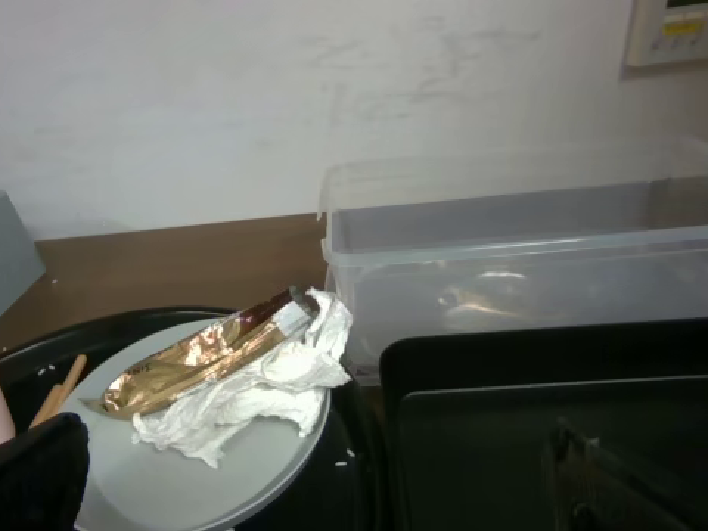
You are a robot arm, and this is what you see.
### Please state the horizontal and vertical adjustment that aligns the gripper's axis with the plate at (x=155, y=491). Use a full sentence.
To center the plate at (x=155, y=491) on the tool axis, the gripper moves 3.7 inches to the left and 6.6 inches down.

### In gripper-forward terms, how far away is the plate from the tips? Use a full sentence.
The approach depth from the fingertips to the plate is about 5.0 inches.

